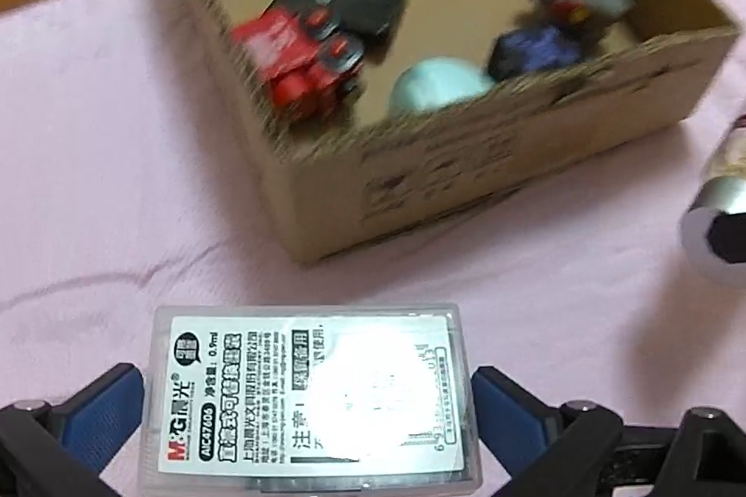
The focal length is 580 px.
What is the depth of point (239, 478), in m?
0.128
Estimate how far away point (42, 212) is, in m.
0.254
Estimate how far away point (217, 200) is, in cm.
25.7
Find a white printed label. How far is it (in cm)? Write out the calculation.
Location: (311, 402)
Opposite edges: (163, 396), (459, 396)
Size in pixels = 459 − 163 = 296 px
Real size ≈ 7.5 cm
Distance = focal length × real size / size in pixels = 580 × 7.5 / 296 = 14.7 cm
